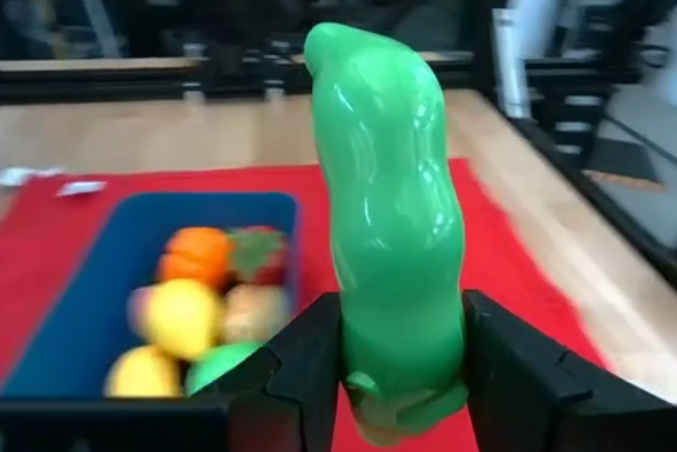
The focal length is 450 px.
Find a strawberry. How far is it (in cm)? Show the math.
Position in the image: (260, 242)
Edges: (232, 255), (286, 255)
Size in pixels = 286 - 232 = 54 px
Physical size: about 3.4 cm
Depth = focal length * physical size / size in pixels = 450 * 3.4 / 54 = 28.3 cm
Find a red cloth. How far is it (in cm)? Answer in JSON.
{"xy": [11, 286], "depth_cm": 32.6}
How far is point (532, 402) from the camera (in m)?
0.066
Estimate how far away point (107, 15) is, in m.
0.817
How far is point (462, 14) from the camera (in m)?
0.668
